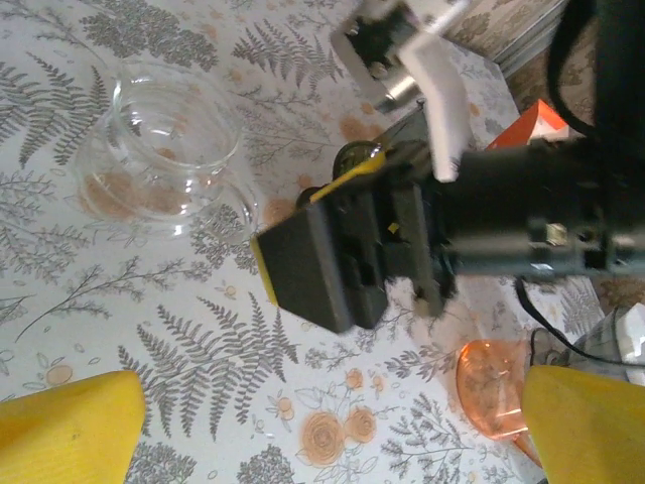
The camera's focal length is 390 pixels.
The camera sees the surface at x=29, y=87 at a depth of 292mm.
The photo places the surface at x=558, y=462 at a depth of 81mm.
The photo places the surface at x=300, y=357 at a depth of 332mm.
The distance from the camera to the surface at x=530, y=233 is 144mm.
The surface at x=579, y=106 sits 769mm from the camera.
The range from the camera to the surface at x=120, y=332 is 265mm.
